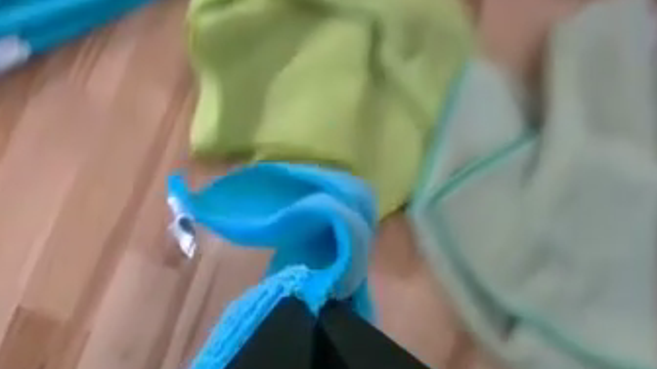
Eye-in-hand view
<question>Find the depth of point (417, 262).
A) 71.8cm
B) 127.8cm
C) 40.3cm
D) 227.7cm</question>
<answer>C)</answer>
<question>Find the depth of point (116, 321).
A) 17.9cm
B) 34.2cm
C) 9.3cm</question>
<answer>B)</answer>
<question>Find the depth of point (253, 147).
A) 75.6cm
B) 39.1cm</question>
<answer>B)</answer>
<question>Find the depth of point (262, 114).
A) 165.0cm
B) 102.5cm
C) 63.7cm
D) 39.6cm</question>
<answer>D)</answer>
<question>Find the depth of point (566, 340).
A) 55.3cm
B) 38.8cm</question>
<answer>B)</answer>
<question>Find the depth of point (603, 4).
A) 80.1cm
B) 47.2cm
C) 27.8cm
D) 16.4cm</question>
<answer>B)</answer>
